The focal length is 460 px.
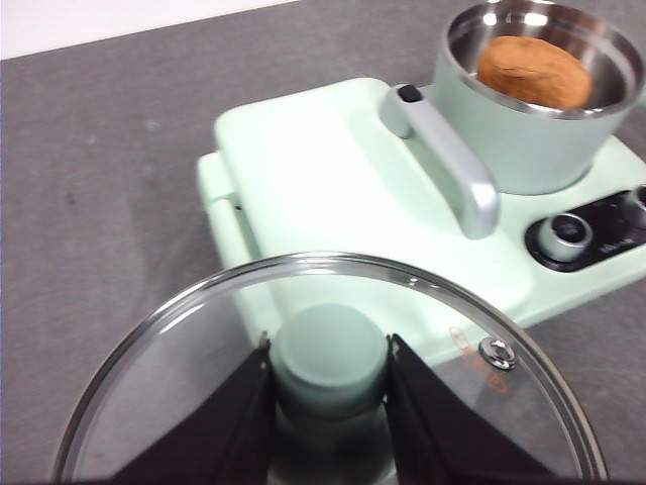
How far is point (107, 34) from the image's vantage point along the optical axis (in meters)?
0.614

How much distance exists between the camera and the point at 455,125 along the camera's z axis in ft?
1.217

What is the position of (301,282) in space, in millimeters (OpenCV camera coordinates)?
(-11, 15, 177)

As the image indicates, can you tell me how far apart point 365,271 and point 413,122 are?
19.7cm

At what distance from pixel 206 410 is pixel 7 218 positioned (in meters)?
0.450

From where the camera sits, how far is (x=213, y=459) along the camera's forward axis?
0.071 meters

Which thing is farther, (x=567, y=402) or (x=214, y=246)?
(x=214, y=246)

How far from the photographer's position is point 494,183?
0.302m

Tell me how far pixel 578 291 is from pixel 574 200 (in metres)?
0.092

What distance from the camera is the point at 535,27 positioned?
40.8 cm

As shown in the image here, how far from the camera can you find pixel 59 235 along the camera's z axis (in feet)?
1.385

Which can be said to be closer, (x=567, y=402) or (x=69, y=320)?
(x=567, y=402)

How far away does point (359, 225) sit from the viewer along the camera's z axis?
1.059 ft

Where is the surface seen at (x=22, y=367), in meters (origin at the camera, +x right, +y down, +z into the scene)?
(-0.233, 0.094, 0.348)

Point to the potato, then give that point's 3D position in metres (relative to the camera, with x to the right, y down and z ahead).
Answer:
(534, 72), at (0.157, -0.132, 0.356)

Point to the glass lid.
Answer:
[506, 403]

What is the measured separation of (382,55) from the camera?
1.979ft

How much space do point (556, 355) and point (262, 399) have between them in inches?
13.27

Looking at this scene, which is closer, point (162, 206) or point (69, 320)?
point (69, 320)
